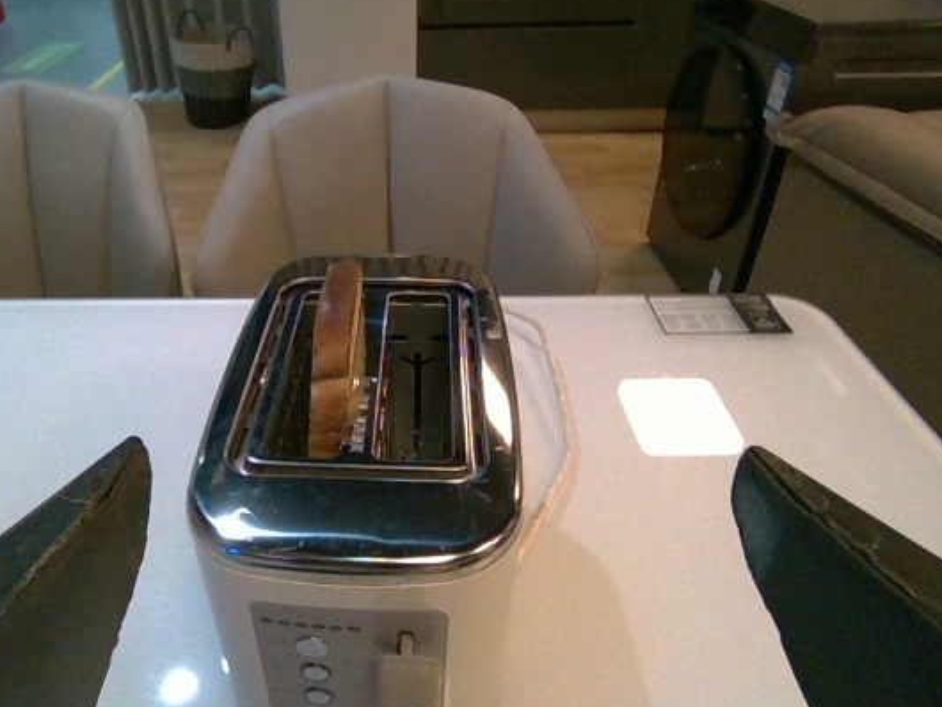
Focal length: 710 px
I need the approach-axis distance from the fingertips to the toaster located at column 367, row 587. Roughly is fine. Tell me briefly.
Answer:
About 113 millimetres along the axis.
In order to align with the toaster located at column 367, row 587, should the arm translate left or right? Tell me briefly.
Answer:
Going by the photo, left.
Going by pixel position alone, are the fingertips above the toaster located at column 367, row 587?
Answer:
Yes.
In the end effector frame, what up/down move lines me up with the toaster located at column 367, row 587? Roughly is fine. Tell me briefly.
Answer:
Roughly 168 millimetres down.
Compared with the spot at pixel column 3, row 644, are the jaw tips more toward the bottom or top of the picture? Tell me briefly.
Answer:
The jaw tips are nearer the top of the picture than the spot at pixel column 3, row 644.
